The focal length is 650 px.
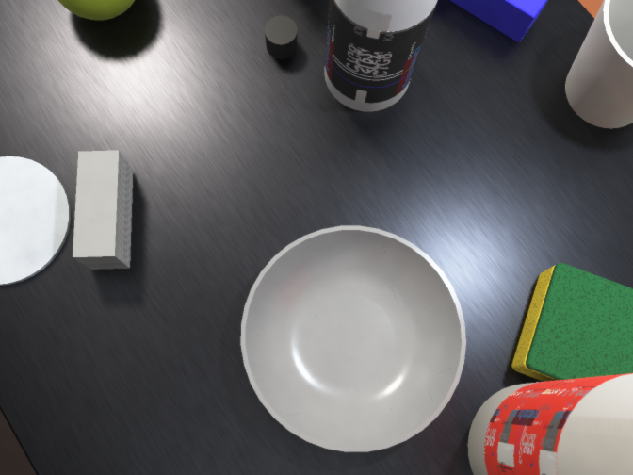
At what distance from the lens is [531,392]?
14.76 inches

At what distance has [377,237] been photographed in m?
0.444

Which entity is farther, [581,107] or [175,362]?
[581,107]

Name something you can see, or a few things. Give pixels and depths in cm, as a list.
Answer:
- bowl (353, 338): 45.2 cm
- block (103, 210): 43.3 cm
- coaster (3, 221): 46.6 cm
- sponge (607, 330): 42.7 cm

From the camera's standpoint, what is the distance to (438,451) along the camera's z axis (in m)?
0.439

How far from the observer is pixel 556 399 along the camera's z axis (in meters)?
0.327

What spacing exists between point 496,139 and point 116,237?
28.5cm

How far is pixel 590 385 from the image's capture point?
1.010ft

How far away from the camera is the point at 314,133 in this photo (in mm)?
493

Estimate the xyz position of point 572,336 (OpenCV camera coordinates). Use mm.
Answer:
(164, 64, 425)

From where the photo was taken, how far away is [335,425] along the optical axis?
0.425 metres

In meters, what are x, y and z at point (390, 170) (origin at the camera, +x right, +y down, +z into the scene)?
(0.055, -0.050, 0.487)

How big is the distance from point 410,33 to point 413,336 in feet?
0.652

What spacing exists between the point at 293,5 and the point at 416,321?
0.266 metres

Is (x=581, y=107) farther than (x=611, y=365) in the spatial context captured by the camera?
Yes

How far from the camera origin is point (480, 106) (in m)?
0.501

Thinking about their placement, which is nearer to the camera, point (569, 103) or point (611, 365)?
point (611, 365)

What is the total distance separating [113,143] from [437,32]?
26.5 cm
